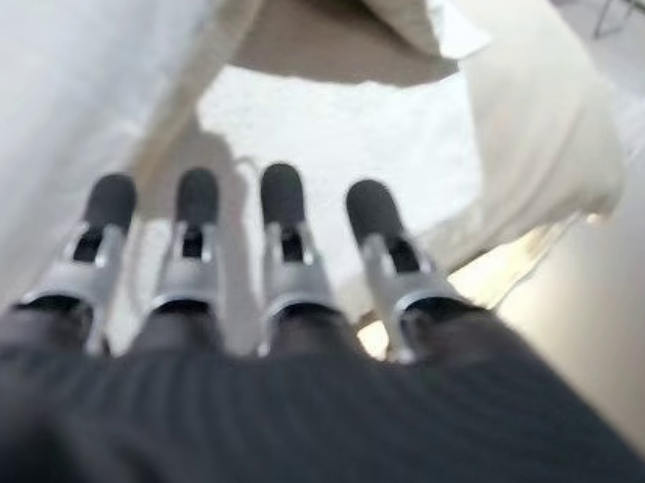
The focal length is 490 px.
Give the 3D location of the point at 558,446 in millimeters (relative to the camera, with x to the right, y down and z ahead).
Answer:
(24, 22, 61)

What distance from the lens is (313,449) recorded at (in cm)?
5.6

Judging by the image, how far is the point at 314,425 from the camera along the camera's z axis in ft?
0.190

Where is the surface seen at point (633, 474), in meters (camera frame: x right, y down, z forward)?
(0.030, 0.023, 0.060)

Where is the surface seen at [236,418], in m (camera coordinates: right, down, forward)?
(-0.010, 0.020, 0.057)

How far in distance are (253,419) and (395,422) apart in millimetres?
16

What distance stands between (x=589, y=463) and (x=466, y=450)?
1.2cm

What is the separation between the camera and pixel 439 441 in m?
0.059

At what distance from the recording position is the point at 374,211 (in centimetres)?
12.1

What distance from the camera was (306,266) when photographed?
10.3 cm

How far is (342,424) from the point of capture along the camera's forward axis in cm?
5.9

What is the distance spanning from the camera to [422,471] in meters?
0.056

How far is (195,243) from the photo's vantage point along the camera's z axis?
105 mm

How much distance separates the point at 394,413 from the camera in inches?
2.40
